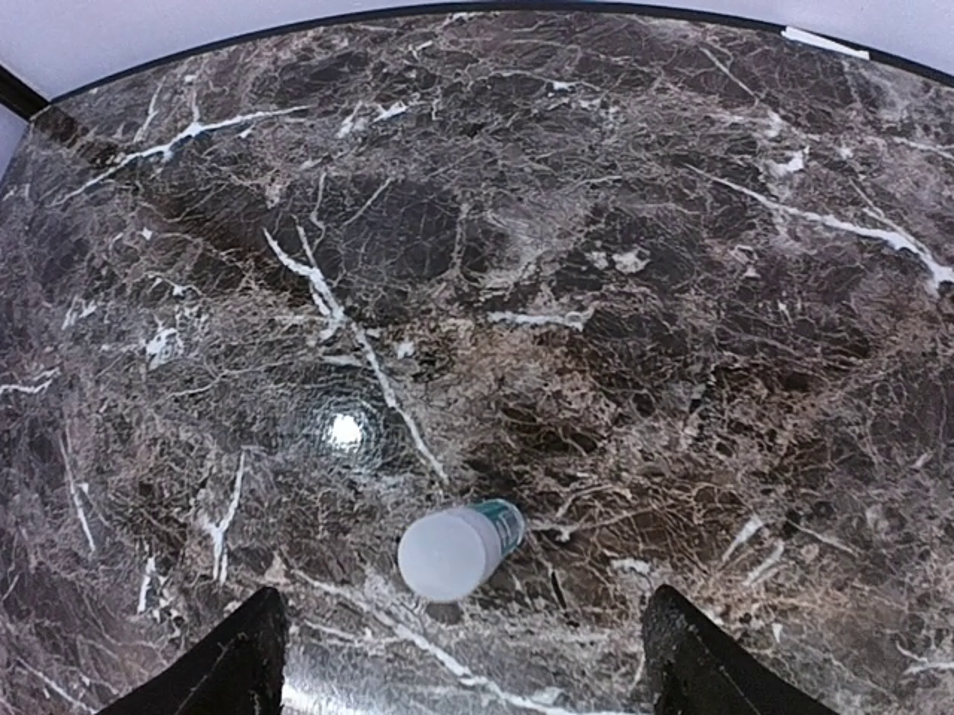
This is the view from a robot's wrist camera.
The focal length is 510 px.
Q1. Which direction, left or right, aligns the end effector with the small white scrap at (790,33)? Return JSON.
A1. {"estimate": "right"}

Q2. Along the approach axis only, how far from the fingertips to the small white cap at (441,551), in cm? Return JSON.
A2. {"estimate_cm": 2.7}

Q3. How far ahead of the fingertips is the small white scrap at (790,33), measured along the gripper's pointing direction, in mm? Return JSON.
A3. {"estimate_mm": 229}

